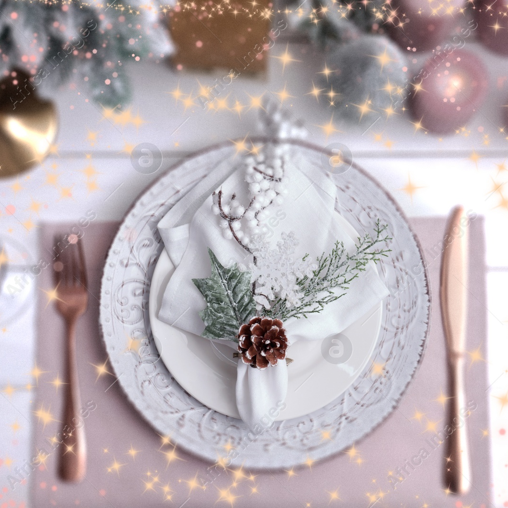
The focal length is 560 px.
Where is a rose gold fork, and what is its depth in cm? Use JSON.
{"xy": [70, 314], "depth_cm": 45.4}
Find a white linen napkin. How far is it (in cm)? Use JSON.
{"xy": [285, 219], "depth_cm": 43.3}
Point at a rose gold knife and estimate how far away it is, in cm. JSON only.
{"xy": [456, 347], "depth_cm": 45.5}
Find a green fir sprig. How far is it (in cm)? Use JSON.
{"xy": [333, 275], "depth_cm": 42.1}
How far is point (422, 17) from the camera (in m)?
0.443
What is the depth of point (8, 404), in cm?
46.2
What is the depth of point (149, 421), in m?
0.432
